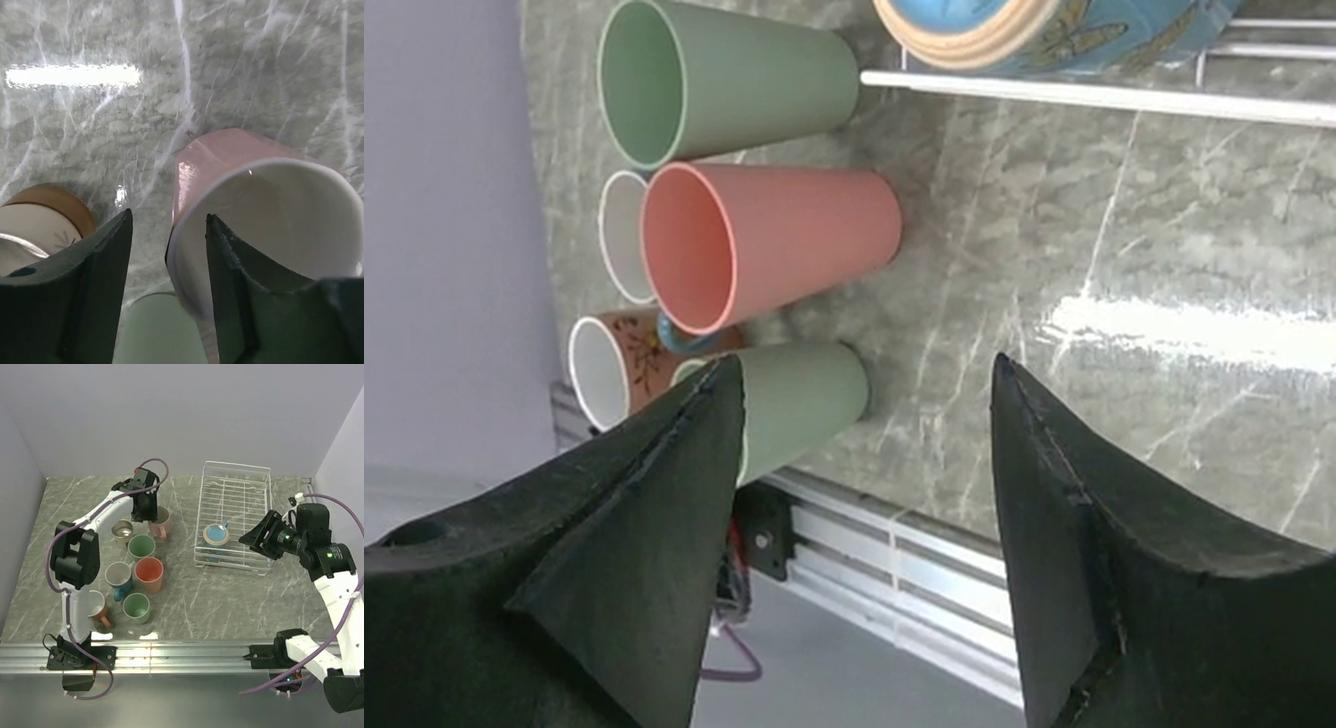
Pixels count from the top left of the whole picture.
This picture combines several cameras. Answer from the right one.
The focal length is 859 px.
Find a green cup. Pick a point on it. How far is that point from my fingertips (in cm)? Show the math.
Where the fingertips would meet: pixel (861, 378), depth: about 14.9 cm
Green cup: pixel (724, 81), depth: about 42.3 cm
Ahead = object depth - fingertip depth = 42.3 - 14.9 = 27.4 cm
Right of the fingertips: about -7.8 cm
Down from the fingertips: about -11.3 cm
Distance = sqrt(ahead^2 + right^2 + down^2) = sqrt(27.4^2 + (-7.8)^2 + (-11.3)^2) = 30.6 cm
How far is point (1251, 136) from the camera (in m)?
0.35
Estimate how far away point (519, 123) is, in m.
0.85
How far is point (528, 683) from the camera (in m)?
0.07
